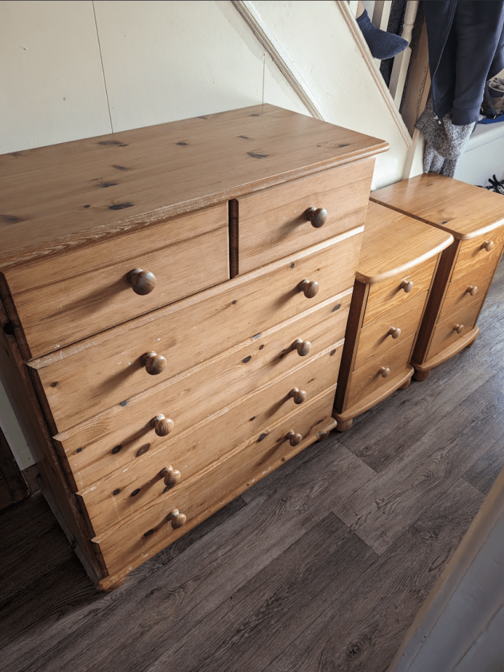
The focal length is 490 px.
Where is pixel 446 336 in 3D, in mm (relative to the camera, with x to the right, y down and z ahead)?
(794, 3, 2012)

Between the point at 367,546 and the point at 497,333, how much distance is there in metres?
1.29

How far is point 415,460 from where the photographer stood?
1.72 metres

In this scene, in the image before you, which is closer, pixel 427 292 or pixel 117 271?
pixel 117 271

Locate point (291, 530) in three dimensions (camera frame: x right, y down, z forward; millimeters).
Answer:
(122, 590, 1502)

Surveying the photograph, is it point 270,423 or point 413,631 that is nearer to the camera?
point 413,631

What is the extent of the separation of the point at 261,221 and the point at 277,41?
67 centimetres

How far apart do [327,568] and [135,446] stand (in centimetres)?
70

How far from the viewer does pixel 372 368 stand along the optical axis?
1740mm

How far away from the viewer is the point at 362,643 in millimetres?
1259

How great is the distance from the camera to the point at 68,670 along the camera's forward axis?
3.92ft

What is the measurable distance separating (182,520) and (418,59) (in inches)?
70.0

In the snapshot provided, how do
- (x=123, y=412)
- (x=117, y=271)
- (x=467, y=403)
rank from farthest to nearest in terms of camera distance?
(x=467, y=403) > (x=123, y=412) > (x=117, y=271)

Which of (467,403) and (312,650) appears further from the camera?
(467,403)

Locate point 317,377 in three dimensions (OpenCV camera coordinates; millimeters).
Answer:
(201, 127, 1521)

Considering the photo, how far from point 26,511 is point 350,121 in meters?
1.67

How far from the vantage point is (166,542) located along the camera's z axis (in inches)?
54.6

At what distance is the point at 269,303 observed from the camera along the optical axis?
1.18 metres

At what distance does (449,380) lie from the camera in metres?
2.04

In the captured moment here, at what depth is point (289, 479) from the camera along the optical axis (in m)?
1.64

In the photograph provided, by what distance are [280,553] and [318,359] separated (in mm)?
579

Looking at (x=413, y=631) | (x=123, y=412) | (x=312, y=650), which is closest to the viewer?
(x=413, y=631)

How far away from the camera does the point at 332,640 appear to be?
4.16 ft
